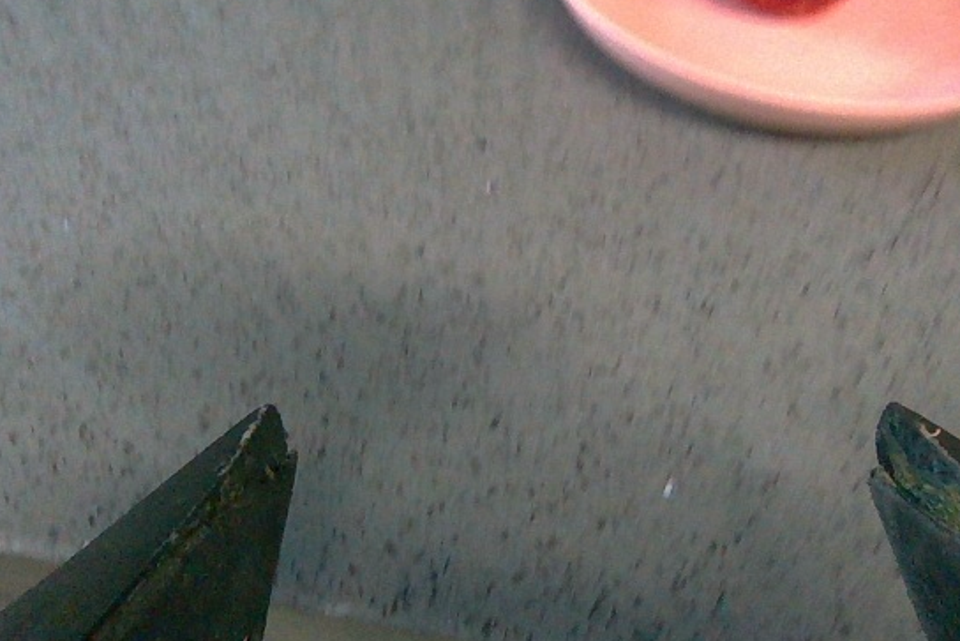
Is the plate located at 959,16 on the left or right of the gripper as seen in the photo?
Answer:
Right
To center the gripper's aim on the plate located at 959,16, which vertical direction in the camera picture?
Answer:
Up
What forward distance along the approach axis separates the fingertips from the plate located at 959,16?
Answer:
~209 mm
